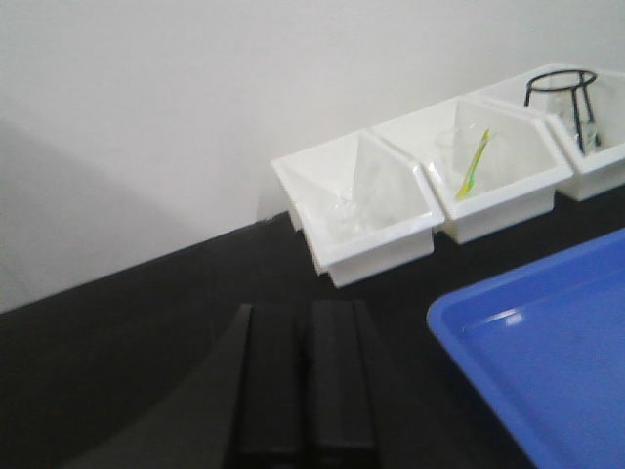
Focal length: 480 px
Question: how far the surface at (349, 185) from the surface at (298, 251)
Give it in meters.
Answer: 0.141 m

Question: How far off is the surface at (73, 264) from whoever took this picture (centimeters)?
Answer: 78.2 cm

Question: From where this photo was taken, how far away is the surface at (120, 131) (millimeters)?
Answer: 717 mm

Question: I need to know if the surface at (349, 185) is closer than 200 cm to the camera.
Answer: yes

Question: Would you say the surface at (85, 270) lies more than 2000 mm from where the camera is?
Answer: no

